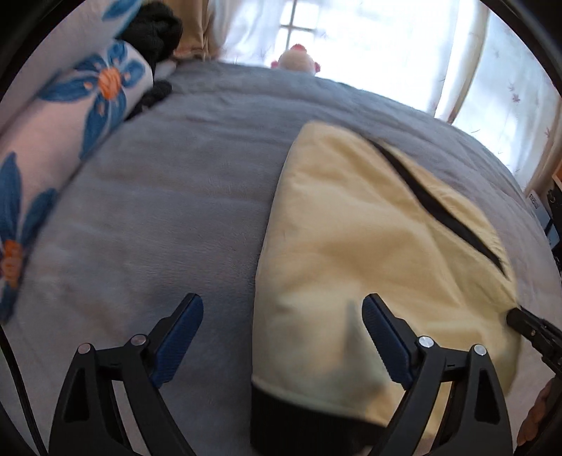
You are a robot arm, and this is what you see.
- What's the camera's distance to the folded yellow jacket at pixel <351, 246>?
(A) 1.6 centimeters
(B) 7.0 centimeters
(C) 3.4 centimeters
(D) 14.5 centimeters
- D
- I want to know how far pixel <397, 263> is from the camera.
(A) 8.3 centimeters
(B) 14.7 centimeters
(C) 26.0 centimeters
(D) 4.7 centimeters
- B
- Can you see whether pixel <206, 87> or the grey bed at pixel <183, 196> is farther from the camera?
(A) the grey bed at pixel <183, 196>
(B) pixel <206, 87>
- B
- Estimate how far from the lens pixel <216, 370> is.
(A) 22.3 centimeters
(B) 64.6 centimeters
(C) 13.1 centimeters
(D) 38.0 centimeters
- C
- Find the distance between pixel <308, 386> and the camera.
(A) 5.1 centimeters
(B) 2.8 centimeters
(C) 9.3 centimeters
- C
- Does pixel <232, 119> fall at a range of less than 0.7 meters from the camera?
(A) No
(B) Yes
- B
